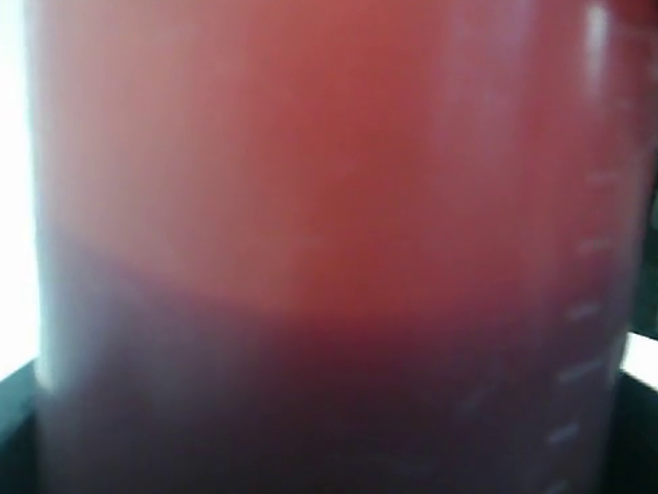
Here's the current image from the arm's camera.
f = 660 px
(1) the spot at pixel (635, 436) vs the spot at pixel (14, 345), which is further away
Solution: The spot at pixel (14, 345).
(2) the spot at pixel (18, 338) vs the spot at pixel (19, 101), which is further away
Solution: The spot at pixel (19, 101).
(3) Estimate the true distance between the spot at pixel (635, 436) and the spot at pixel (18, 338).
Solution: 50.8 cm.
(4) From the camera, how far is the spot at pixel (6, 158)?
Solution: 66.5 cm.
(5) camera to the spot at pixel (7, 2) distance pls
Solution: 58.8 cm.
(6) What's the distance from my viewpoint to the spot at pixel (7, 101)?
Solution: 63.5 cm.
